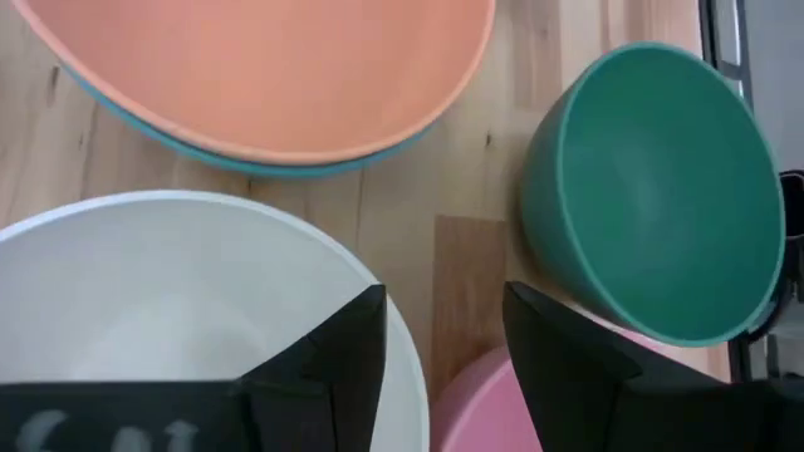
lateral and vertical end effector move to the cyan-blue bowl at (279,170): left 5 cm, up 3 cm
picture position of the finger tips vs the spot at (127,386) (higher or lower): higher
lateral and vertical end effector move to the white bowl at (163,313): left 11 cm, down 3 cm
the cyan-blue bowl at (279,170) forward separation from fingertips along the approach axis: 3 cm
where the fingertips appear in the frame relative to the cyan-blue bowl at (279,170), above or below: below
